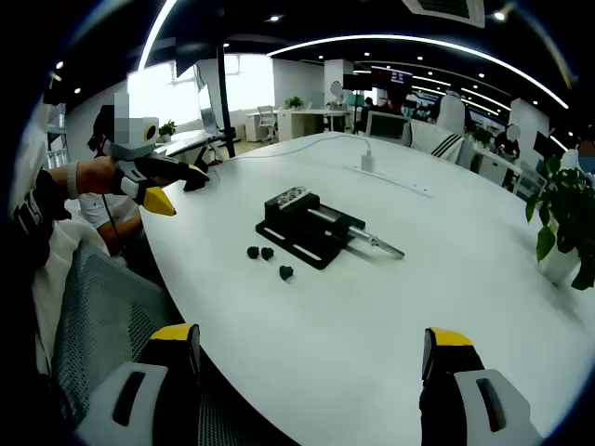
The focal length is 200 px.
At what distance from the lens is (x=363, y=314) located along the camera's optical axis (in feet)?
0.707

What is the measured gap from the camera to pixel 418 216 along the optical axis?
379mm

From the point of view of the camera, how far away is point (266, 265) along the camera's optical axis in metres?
0.282

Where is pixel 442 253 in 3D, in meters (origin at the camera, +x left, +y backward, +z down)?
(-0.235, -0.289, 0.032)

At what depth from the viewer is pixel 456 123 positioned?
1359 mm

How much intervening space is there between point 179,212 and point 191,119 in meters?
4.009

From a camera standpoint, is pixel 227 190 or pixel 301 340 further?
pixel 227 190

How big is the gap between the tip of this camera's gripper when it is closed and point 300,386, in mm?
91

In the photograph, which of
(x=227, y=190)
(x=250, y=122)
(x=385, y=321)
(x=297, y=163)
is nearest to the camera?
(x=385, y=321)

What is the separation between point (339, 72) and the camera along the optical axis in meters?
3.318

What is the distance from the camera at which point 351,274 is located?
0.266m

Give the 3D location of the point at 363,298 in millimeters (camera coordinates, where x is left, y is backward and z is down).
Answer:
(-69, -233, 80)

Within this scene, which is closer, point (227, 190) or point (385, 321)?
point (385, 321)

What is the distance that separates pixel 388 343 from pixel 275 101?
518.3cm

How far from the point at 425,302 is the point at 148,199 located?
1.120 ft

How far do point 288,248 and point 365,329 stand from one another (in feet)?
0.542

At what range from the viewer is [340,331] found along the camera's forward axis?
0.657ft

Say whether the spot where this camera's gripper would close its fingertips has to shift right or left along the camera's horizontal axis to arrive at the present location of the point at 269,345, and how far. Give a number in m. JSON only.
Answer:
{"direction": "left", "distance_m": 0.046}

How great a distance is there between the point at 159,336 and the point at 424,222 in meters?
0.440

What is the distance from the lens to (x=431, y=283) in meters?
0.242

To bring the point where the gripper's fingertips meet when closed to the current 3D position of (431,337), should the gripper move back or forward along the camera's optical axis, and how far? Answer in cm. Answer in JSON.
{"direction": "back", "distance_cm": 4.6}

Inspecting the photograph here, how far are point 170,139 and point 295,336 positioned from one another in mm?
3206

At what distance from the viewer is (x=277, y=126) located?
12.071ft

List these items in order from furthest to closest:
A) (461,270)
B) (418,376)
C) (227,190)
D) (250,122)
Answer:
(250,122)
(227,190)
(461,270)
(418,376)

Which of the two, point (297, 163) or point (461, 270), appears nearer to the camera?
point (461, 270)

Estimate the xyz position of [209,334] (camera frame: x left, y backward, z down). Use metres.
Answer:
(0.117, -0.191, 0.119)

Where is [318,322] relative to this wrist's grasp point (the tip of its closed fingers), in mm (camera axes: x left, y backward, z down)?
(-8, -84, 39)
